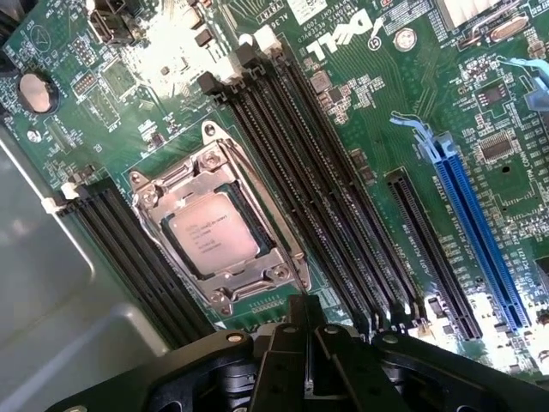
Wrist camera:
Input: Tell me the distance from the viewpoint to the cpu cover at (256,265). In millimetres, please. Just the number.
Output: 178
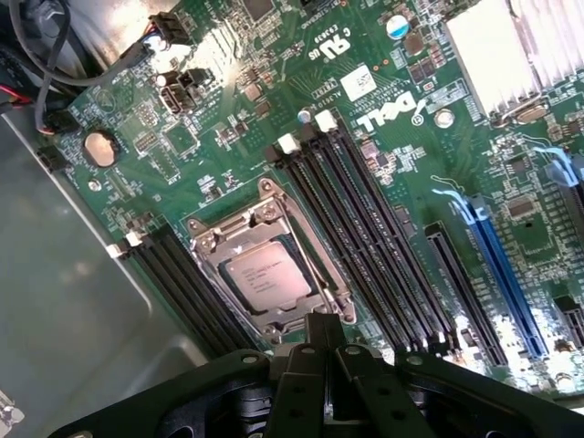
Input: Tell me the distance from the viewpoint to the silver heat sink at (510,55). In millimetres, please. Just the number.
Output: 135
